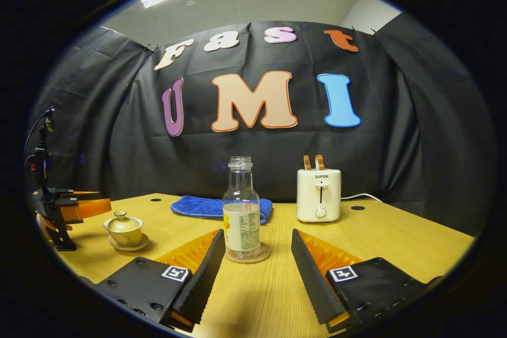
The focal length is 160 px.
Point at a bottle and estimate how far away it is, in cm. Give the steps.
Location: (240, 198)
Edges: (223, 208), (259, 207)
Apparent span = sqrt((259 - 223)^2 + (208 - 207)^2) = 36 px
Physical span: about 5.5 cm
Distance from the camera = focal length * physical span / apparent span = 160 * 5.5 / 36 = 24.4 cm
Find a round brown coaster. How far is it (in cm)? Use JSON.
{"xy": [266, 252], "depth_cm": 25.3}
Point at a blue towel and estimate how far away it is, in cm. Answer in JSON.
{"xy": [192, 206], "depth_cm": 48.9}
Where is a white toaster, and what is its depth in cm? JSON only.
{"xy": [317, 181], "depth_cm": 38.6}
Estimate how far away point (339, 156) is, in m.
0.585
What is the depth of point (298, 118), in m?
0.603
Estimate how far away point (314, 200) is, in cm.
38.9
